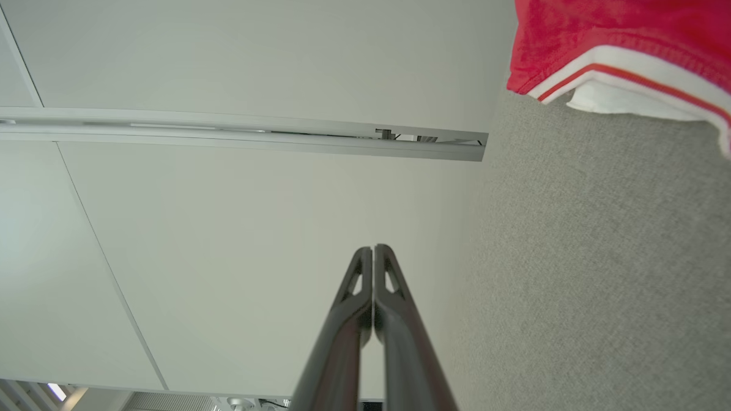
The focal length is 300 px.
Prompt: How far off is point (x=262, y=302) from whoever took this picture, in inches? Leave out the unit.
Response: 33.7

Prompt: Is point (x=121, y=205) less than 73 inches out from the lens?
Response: yes

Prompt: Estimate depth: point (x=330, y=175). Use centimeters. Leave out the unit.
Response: 72.3

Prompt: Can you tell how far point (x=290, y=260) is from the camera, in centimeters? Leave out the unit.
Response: 80.5

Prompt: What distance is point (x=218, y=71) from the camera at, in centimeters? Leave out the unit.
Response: 63.8

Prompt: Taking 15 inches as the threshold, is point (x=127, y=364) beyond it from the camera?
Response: yes

